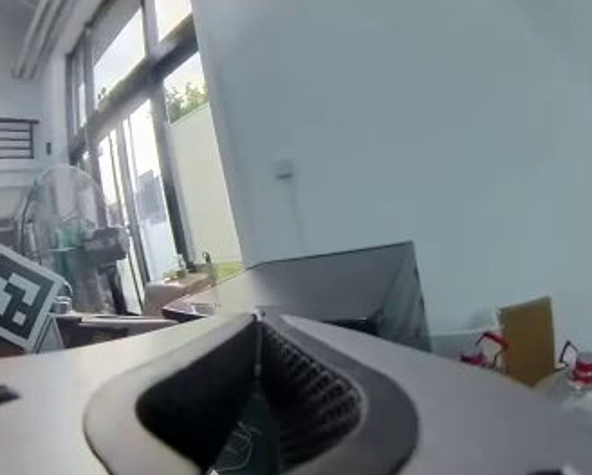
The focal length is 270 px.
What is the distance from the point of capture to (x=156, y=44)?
1924 mm

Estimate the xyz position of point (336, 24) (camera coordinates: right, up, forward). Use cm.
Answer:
(20.4, 92.7, 97.4)

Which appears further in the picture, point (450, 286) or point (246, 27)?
point (246, 27)

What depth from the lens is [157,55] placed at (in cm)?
185.3

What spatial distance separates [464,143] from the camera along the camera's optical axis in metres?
0.894

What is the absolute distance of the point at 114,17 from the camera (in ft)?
7.512

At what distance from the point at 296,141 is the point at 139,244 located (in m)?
2.191

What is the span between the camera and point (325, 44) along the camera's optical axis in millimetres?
1023

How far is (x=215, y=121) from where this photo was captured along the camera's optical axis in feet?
4.546

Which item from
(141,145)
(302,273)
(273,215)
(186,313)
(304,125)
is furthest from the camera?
(141,145)

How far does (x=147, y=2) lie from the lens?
6.053 ft

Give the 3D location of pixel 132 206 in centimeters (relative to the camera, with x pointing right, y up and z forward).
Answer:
(-168.9, 27.1, 252.1)

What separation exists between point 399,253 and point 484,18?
0.945 metres

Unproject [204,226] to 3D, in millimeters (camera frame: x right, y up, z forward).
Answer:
(-717, 73, 2080)

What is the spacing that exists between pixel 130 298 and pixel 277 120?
2801mm

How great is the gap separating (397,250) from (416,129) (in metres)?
0.506

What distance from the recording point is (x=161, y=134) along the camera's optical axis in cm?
208.2

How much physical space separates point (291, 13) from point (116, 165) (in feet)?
8.106

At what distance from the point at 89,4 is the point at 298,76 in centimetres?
384.5

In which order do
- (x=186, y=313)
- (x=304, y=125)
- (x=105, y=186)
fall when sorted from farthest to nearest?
(x=105, y=186)
(x=304, y=125)
(x=186, y=313)

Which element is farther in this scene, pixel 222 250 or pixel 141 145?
pixel 141 145

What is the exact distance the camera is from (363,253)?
0.868 m
